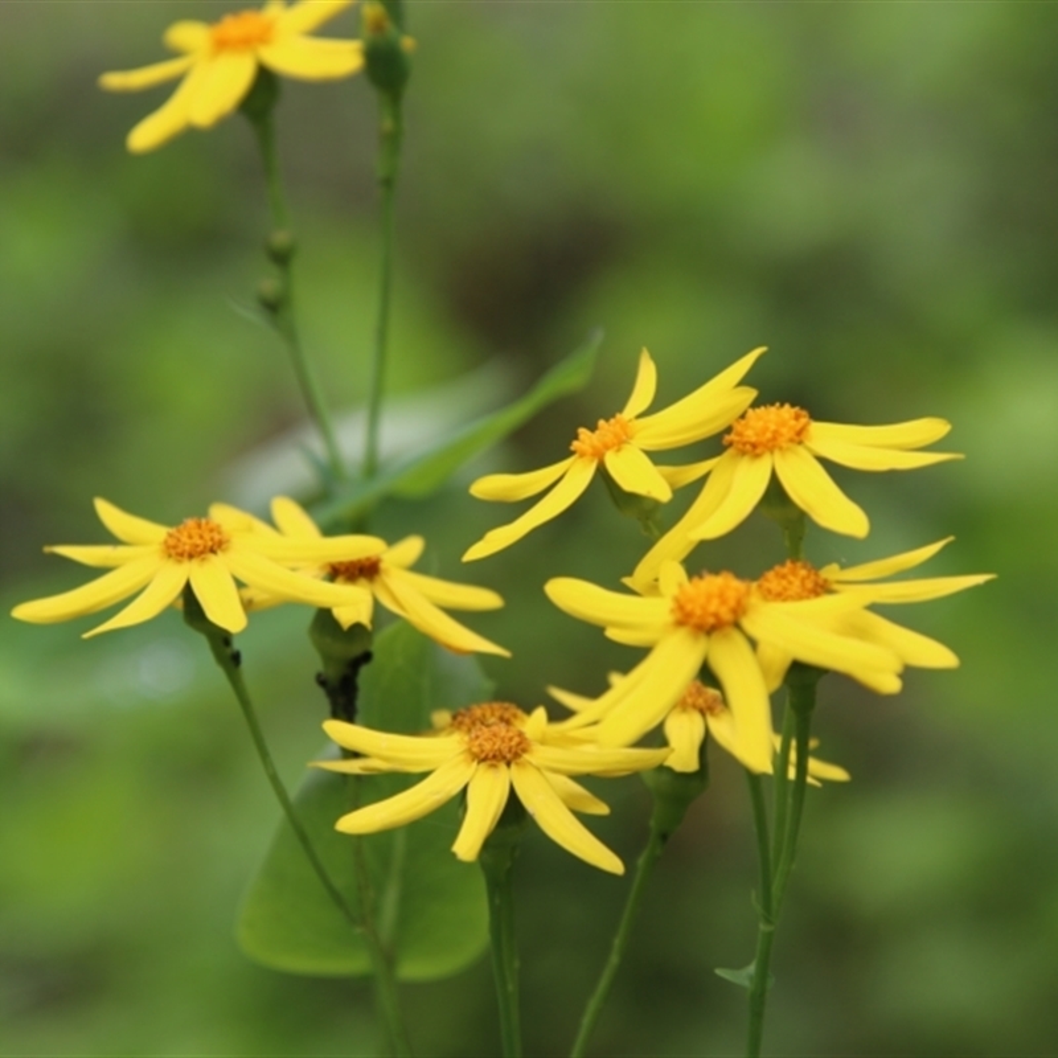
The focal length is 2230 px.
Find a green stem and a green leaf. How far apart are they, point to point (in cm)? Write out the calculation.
Green stem: at (385, 270), depth ≈ 32.7 cm
Green leaf: at (396, 860), depth ≈ 28.0 cm
Offset across the image ≈ 8.0 cm
Depth offset = 32.7 - 28.0 = 4.7 cm
Straight-line distance = √(offset across the image² + depth offset²) = √(8.0² + 4.7²) = 9.3 cm
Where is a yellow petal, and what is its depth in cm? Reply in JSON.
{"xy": [876, 456], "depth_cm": 22.3}
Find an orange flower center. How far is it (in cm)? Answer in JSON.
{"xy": [769, 429], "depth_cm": 22.5}
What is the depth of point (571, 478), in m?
0.228
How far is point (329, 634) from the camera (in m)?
0.236
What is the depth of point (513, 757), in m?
0.218
